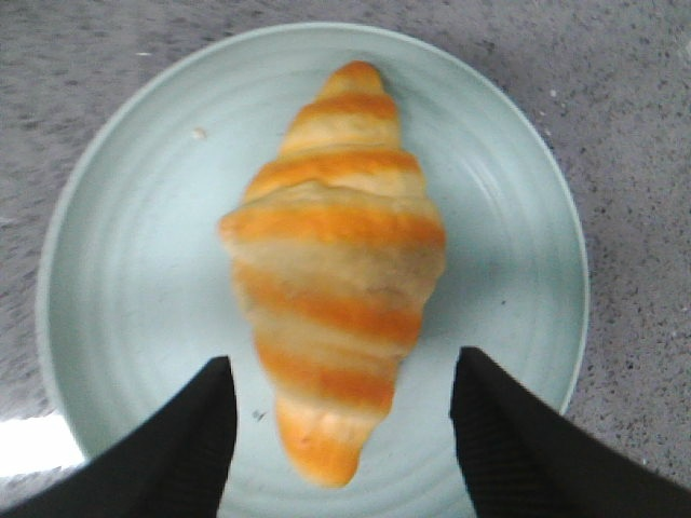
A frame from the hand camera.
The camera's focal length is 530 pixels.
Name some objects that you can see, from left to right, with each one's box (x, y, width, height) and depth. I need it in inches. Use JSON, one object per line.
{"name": "light green plate", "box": [37, 23, 551, 495], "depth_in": 8.1}
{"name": "golden brown croissant", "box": [219, 62, 226, 425], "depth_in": 6.9}

